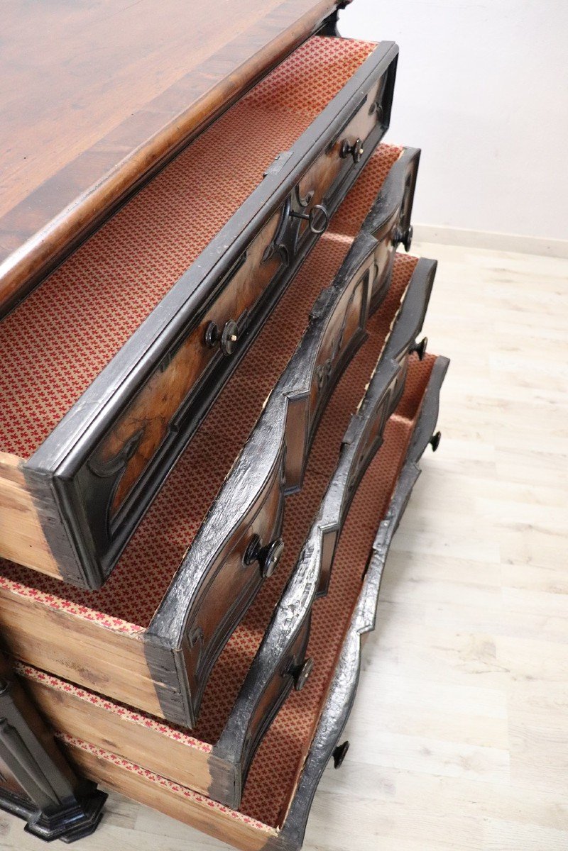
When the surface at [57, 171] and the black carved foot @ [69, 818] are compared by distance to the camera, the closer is the surface at [57, 171].
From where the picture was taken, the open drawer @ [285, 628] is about 5.6 ft away.
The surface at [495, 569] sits 8.3 ft from the camera.
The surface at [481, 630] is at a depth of 7.9 ft.
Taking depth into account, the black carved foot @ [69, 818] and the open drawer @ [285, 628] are 2.2 ft apart.
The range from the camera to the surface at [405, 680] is 7.6 ft.
